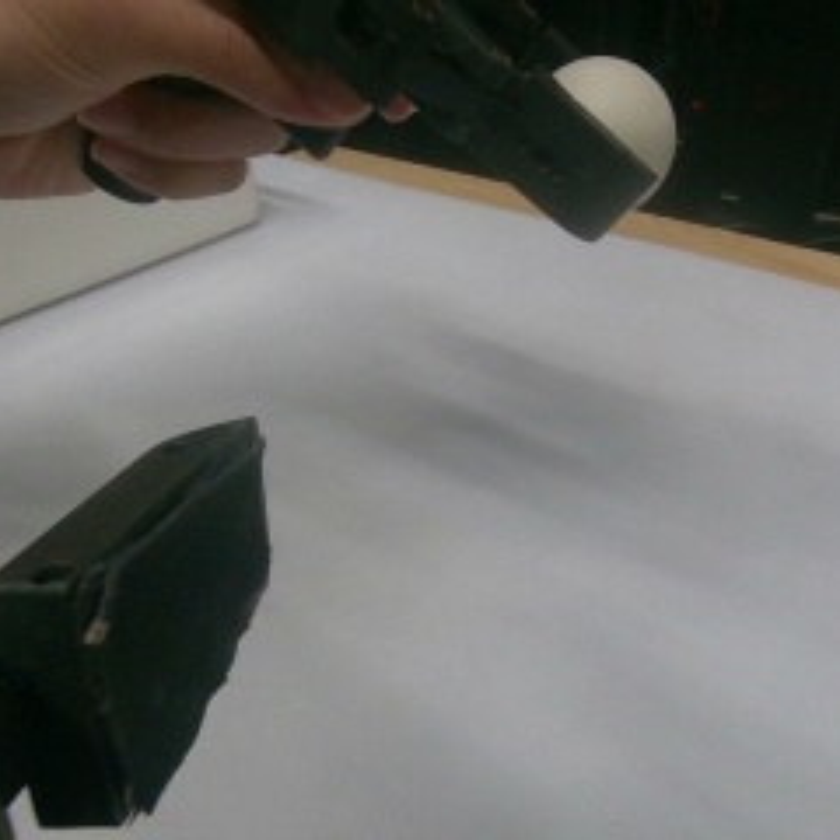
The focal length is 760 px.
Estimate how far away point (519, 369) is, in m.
0.364
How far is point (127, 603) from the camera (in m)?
0.063
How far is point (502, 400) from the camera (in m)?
0.342
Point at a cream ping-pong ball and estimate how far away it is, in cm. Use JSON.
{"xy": [610, 85], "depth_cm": 18.6}
